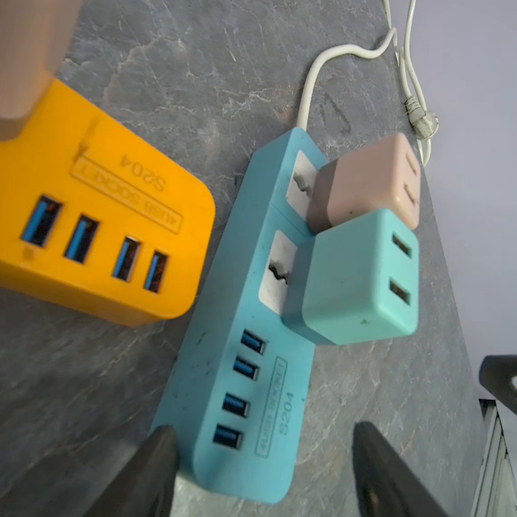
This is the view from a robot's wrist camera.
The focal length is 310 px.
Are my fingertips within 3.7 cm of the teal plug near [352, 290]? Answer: nope
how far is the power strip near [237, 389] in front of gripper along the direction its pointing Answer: Roughly 2 cm ahead of the tips.
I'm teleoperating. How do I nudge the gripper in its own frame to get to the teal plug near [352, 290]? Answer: The gripper should go 3 cm right, 4 cm up and 3 cm forward.
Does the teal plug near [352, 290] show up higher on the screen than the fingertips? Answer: Yep.
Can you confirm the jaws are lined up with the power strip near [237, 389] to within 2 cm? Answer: yep
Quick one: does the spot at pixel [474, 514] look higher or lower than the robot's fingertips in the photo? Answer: In the photo, the spot at pixel [474, 514] appears lower than the robot's fingertips.
